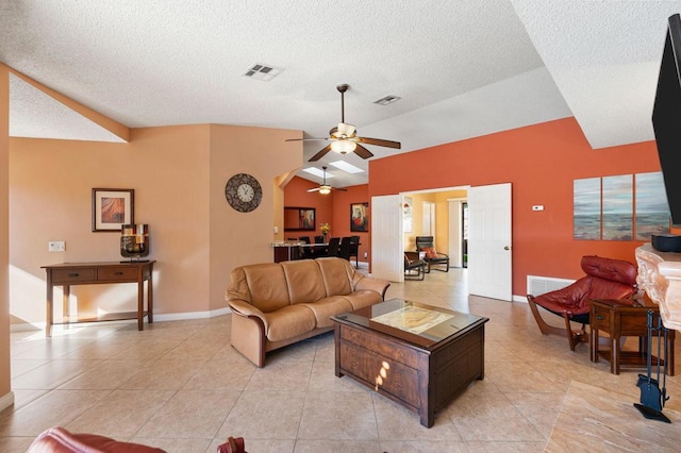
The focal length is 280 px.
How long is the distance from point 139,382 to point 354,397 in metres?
1.87

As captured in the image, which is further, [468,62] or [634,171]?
[634,171]

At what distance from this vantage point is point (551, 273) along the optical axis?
14.6ft

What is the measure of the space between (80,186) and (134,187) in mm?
644

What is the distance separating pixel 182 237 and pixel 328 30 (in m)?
3.40

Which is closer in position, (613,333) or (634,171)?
(613,333)

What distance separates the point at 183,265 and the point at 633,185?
6469mm

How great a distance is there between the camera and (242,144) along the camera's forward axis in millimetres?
4492

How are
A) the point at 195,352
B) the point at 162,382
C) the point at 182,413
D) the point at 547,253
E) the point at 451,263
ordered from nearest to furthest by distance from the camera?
the point at 182,413, the point at 162,382, the point at 195,352, the point at 547,253, the point at 451,263

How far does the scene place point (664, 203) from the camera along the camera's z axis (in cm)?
364

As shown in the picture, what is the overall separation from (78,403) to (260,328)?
1409 mm

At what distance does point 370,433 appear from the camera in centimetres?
181

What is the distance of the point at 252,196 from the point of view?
459 cm

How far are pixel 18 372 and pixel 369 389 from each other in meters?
3.24

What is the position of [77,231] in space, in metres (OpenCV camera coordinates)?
(-3.63, 0.07, 3.85)

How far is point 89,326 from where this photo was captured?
3787 millimetres

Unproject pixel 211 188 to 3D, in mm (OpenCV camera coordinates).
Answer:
(-1949, -569, 4211)

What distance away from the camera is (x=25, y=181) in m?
3.70

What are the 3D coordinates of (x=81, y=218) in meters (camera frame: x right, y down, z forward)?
(-3.58, -0.11, 3.86)

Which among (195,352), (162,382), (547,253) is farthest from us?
(547,253)

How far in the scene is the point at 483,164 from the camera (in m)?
5.18

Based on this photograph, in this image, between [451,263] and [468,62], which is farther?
[451,263]

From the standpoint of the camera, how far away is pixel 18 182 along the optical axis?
368 centimetres
